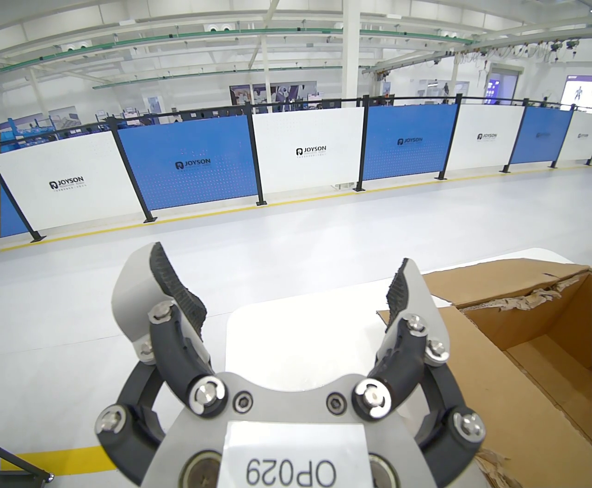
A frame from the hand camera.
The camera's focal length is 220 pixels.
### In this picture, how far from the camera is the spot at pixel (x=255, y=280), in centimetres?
~160.8cm

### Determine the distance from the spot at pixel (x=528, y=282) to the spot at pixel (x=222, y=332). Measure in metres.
~1.273m

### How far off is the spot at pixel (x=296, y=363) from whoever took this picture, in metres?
~0.399m

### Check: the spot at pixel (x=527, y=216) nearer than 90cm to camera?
No

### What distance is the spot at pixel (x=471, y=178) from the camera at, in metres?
~3.209m

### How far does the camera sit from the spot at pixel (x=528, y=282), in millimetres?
~317mm

